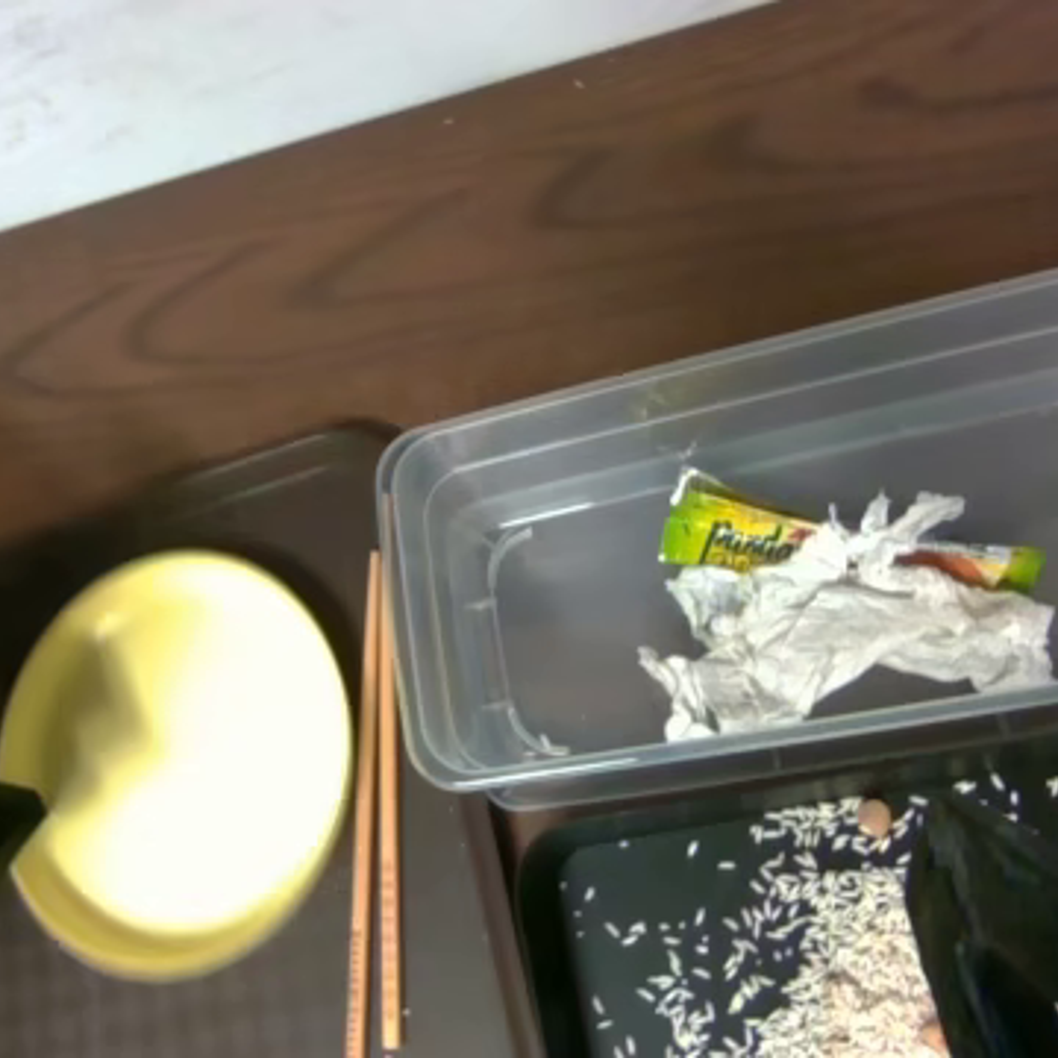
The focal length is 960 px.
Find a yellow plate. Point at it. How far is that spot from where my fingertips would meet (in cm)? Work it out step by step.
Where the fingertips would meet: at (424, 875), depth ≈ 9.5 cm
Yellow plate: at (177, 721), depth ≈ 45.7 cm
Ahead = object depth - fingertip depth = 45.7 - 9.5 = 36.2 cm
Right of the fingertips ≈ -11.9 cm
Down from the fingertips ≈ 5.9 cm
Straight-line distance = √(ahead² + right² + down²) = √(36.2² + (-11.9)² + 5.9²) = 38.6 cm
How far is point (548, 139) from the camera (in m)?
0.505
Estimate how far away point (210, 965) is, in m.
0.409
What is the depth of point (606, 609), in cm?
41.5
